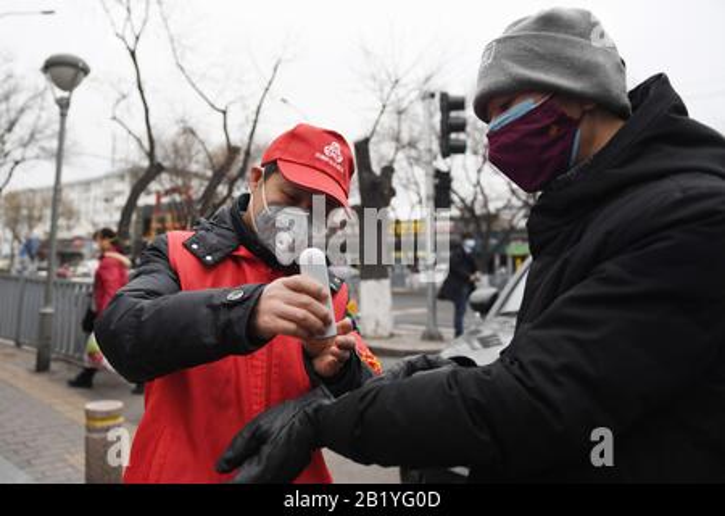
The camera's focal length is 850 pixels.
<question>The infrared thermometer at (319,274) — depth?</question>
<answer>around 137.1 centimetres</answer>
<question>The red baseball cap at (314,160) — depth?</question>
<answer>around 176.4 centimetres</answer>
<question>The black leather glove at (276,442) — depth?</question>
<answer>around 140.8 centimetres</answer>
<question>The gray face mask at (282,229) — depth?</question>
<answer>around 171.8 centimetres</answer>
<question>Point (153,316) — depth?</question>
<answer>around 143.3 centimetres</answer>
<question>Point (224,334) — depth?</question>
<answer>around 137.9 centimetres</answer>
